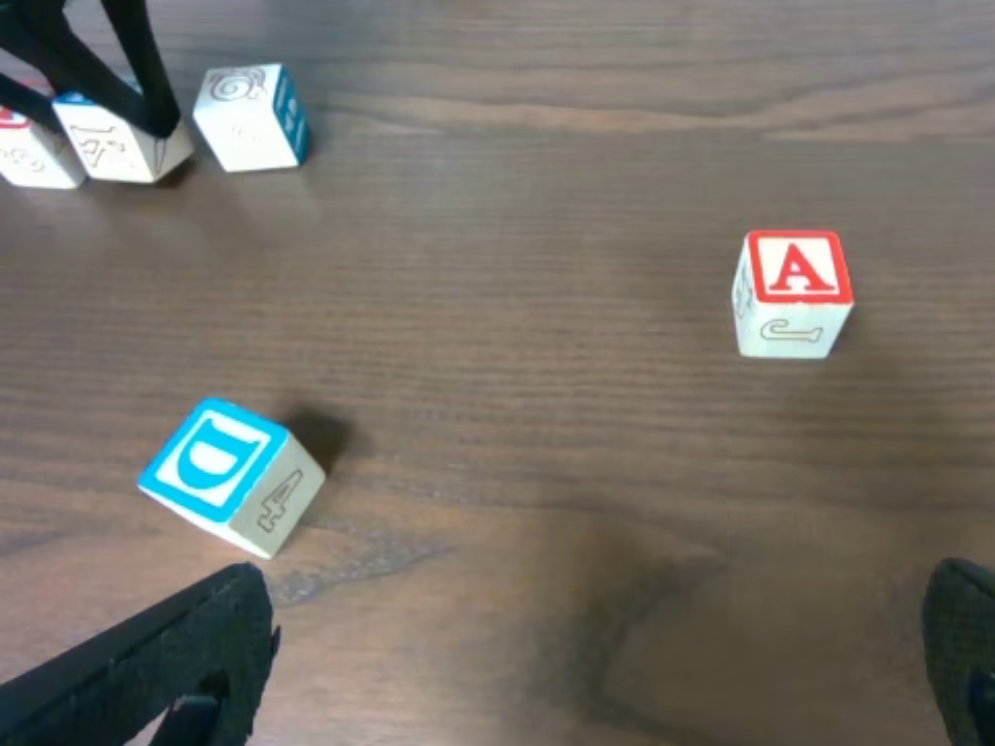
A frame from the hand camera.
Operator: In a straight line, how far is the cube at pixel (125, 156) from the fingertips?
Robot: 27 centimeters
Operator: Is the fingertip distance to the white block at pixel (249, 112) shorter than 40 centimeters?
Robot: yes
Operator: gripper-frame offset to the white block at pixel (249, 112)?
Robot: 13 centimeters left, then 5 centimeters up, then 20 centimeters forward
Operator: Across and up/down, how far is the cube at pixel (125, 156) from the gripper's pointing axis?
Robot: 18 centimeters left, then 4 centimeters up
